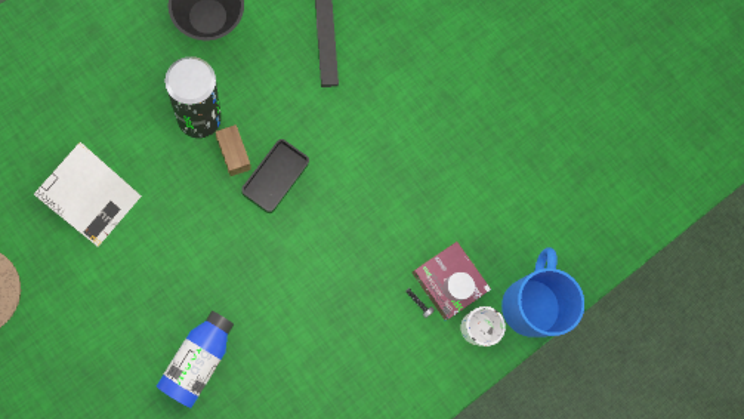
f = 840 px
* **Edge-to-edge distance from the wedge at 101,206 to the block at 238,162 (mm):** 106
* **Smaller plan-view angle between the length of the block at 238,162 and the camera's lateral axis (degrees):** 69
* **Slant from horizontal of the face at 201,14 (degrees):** 0
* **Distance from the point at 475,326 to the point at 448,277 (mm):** 70
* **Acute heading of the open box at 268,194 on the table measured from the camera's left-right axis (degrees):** 55
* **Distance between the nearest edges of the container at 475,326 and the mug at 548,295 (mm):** 11
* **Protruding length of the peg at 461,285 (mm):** 26
